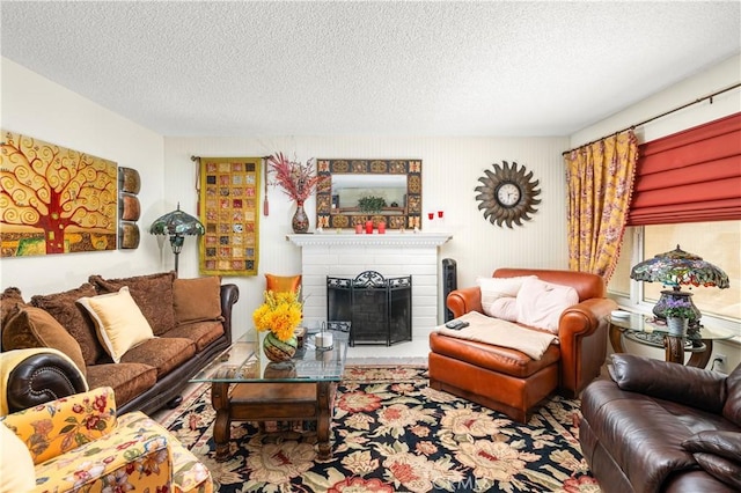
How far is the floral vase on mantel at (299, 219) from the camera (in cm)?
381.2
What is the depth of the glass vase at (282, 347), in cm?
205.1
